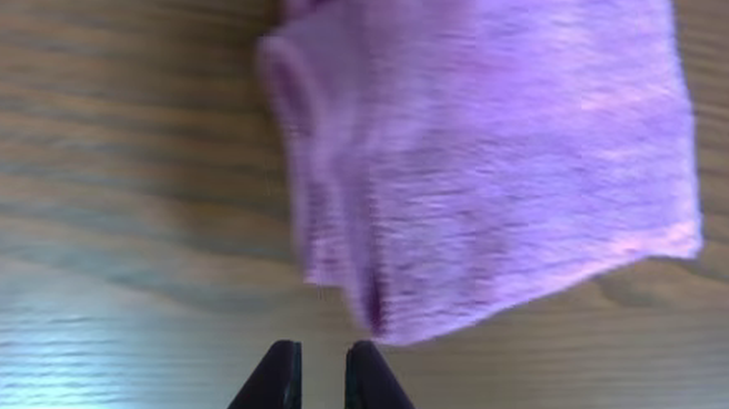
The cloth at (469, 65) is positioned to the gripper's right.
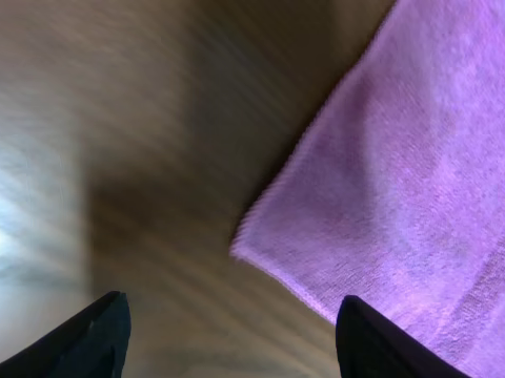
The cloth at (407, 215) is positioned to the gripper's right.
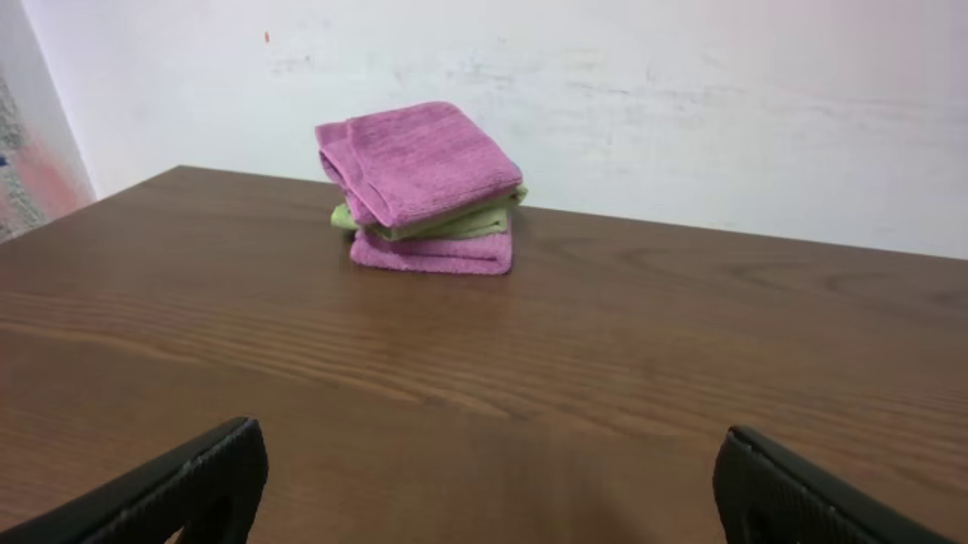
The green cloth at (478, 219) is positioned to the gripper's left.
